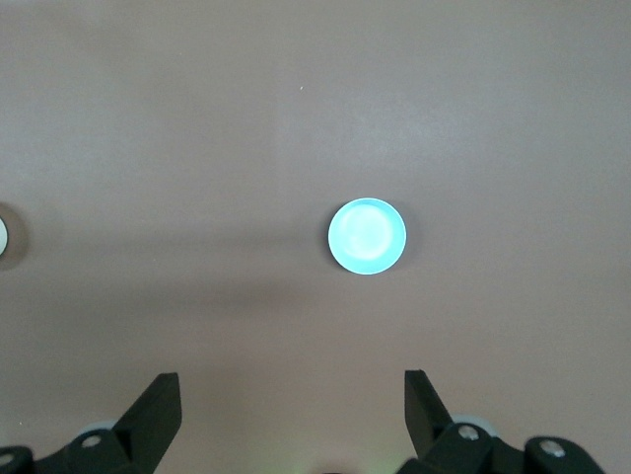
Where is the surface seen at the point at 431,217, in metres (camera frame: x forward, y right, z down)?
(0.630, 0.187, -0.034)

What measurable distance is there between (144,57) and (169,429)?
0.627 metres

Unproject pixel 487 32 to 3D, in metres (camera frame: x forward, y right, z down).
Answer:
(0.581, 0.260, -0.317)

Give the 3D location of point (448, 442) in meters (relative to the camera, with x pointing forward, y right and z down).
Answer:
(0.101, 0.035, 0.055)

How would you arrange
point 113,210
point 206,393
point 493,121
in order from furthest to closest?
point 206,393
point 113,210
point 493,121

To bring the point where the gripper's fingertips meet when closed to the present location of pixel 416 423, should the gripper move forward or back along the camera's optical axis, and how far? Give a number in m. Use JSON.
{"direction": "back", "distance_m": 0.030}

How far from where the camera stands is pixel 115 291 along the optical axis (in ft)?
2.198

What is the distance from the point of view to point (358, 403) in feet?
2.259

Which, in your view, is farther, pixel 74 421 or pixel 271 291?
pixel 74 421

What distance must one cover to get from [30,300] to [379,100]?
2.298 feet

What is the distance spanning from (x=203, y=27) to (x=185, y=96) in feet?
0.357

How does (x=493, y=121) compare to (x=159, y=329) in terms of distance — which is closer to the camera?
(x=493, y=121)

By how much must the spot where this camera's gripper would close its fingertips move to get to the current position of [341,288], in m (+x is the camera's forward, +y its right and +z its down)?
(0.492, 0.051, 0.026)

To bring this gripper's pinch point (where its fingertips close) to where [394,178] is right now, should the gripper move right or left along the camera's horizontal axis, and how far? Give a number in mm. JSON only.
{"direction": "right", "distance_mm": 136}

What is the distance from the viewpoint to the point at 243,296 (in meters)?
0.663

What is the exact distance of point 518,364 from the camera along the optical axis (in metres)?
0.666

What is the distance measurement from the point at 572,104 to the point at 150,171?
0.687 metres

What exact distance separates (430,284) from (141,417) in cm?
58.6

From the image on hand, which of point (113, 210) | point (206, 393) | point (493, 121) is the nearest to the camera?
point (493, 121)

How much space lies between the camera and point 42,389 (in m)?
0.706

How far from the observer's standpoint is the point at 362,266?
2.046 feet

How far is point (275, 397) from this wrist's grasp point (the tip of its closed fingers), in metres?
0.580

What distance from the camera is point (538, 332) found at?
2.151ft

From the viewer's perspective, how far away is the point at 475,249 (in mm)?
636

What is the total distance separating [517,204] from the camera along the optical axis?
0.622m

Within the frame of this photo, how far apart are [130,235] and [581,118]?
762 mm

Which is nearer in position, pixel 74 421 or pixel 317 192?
pixel 317 192
